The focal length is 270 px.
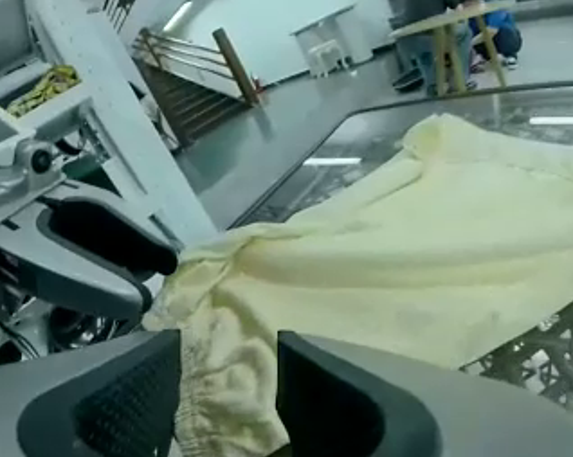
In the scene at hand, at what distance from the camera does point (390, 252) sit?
19.5 centimetres

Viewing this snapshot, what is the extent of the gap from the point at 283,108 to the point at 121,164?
275.8cm

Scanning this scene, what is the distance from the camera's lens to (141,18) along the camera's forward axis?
3.936 meters

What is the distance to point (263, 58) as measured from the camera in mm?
4220

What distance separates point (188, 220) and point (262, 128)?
1.885 m

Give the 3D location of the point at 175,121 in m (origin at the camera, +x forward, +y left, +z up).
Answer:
(3.080, 1.364, 1.360)

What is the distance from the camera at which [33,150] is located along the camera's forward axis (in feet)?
0.416

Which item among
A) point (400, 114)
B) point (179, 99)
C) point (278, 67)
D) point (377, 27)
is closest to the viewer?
point (400, 114)

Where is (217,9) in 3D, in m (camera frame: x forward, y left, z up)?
(3.958, 1.080, 3.985)

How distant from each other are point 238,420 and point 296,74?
477.7cm

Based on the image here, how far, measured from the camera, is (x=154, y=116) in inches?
104.90

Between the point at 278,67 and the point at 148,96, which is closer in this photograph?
the point at 148,96

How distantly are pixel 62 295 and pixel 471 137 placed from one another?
1.296 feet

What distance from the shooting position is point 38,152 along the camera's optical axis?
5.17 inches

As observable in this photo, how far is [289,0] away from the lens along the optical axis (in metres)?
3.373

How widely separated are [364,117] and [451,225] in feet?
1.234

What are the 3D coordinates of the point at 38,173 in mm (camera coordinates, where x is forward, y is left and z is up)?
(136, 168, 35)

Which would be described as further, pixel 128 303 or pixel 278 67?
pixel 278 67

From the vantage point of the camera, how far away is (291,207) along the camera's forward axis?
36.1cm

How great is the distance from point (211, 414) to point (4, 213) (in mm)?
179

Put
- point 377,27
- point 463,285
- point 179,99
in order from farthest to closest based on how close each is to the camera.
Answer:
point 179,99
point 377,27
point 463,285

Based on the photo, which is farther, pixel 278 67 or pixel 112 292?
pixel 278 67

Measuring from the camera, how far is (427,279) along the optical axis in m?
0.171
